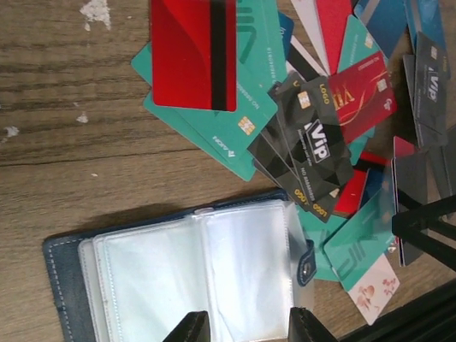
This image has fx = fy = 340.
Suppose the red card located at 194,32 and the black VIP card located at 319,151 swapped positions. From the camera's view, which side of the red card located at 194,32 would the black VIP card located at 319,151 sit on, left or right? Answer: left
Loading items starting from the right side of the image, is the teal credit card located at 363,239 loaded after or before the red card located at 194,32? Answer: before
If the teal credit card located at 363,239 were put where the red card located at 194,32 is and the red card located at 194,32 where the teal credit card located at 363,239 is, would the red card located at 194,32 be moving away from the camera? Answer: yes
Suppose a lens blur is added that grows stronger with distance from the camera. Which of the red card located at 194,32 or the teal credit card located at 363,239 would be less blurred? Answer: the red card
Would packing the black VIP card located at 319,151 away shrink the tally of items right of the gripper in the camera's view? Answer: yes
